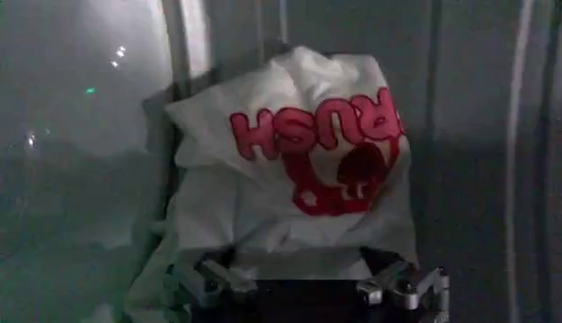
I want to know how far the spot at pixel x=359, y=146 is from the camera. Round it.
About 16cm
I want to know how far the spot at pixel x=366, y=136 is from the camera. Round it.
About 16cm
